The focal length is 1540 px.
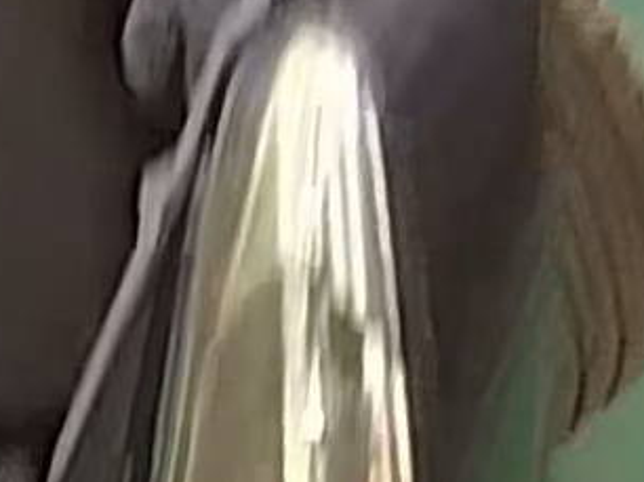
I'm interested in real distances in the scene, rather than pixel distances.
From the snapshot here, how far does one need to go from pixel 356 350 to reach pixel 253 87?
0.118 meters

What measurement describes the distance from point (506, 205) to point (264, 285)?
0.257 meters

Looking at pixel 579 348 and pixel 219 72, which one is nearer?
pixel 219 72

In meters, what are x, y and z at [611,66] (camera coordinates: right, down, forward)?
(0.188, -0.114, 0.997)

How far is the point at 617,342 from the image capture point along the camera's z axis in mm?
1116

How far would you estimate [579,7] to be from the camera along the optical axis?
98.5cm

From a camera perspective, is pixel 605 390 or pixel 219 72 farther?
pixel 605 390

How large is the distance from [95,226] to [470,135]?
0.252 metres

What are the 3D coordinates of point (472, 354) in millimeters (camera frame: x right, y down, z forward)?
(83, 62, 840)

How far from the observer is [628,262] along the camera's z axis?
1072mm

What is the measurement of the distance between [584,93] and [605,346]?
21.0 cm

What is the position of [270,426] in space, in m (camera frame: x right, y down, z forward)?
(-0.021, 0.074, 0.618)

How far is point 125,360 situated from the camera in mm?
636

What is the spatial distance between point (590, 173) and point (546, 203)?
38mm

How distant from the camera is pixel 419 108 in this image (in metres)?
0.839

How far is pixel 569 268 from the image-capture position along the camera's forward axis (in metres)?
1.034

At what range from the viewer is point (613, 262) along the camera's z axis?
3.492 ft

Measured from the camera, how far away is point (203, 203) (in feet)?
2.112

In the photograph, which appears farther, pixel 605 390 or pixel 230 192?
pixel 605 390

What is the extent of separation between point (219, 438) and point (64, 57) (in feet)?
0.608

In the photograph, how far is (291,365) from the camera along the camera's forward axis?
2.047 feet
